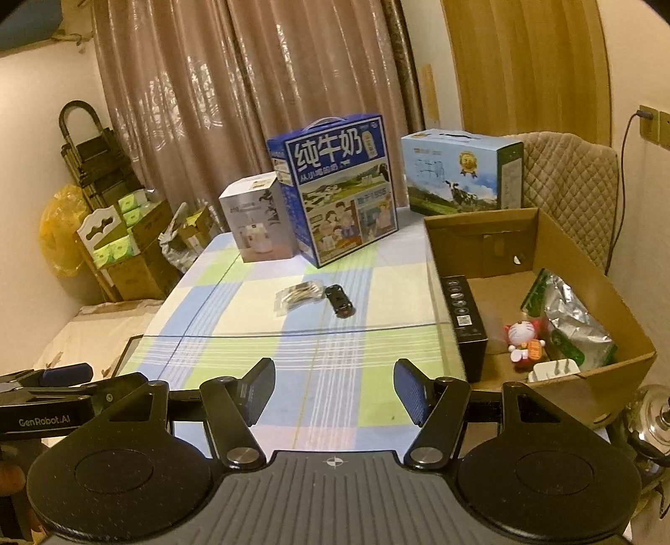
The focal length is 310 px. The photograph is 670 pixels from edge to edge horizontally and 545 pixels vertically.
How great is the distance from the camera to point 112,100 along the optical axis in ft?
4.712

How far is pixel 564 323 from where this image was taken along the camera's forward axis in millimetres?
315

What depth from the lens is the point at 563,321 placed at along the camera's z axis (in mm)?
317

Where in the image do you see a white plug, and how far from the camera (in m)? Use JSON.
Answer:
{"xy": [553, 371], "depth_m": 0.270}

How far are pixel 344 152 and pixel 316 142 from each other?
6.5 cm

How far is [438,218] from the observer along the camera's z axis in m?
0.471

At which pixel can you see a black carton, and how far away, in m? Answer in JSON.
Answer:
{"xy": [463, 319], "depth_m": 0.348}

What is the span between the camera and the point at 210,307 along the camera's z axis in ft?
2.091

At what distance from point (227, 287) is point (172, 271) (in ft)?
3.032

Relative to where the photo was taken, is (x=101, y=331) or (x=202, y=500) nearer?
(x=202, y=500)

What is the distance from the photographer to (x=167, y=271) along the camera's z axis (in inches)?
53.74

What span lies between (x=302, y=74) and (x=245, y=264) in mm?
1180

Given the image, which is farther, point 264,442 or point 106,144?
point 106,144

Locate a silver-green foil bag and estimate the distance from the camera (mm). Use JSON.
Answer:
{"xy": [574, 319], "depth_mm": 312}

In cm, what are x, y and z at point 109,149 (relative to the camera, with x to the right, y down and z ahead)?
(-153.0, -95.8, 157.2)

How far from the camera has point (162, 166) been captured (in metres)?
1.692

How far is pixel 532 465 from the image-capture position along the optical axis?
0.154 feet

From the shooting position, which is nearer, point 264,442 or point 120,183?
point 264,442

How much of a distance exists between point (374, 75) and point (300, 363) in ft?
4.704

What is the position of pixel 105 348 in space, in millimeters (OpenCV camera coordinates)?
(-984, 250, 1078)
